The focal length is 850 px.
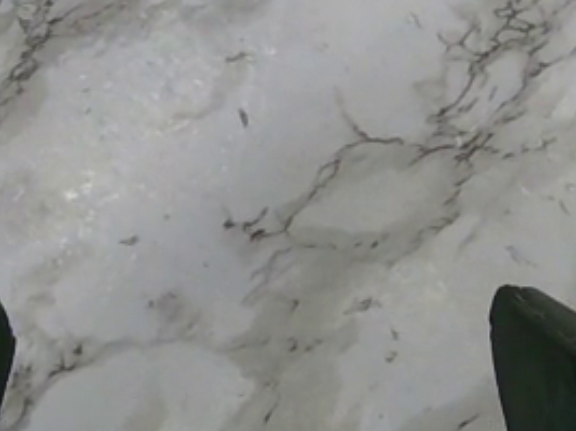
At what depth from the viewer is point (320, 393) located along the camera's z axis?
0.949 feet

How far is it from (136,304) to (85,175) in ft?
0.152

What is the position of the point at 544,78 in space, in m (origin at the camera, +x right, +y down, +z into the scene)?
(0.086, -0.046, 0.282)

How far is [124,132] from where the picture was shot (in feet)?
0.913

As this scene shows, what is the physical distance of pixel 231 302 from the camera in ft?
0.935

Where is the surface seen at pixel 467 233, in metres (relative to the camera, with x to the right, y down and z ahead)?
(0.060, 0.006, 0.286)

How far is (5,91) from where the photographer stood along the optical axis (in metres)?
0.276

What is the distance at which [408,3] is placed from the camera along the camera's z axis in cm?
27.8

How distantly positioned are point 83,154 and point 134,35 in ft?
0.139

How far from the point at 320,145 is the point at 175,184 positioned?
50mm

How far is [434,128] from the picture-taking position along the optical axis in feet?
0.926

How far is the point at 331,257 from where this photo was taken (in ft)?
0.935

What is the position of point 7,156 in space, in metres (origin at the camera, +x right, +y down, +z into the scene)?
(-0.092, -0.019, 0.278)

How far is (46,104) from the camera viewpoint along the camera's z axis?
10.88 inches

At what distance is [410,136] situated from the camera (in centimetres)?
28.2

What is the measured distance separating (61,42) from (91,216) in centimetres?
5.8

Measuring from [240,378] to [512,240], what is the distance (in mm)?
103

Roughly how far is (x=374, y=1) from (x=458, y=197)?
0.071m
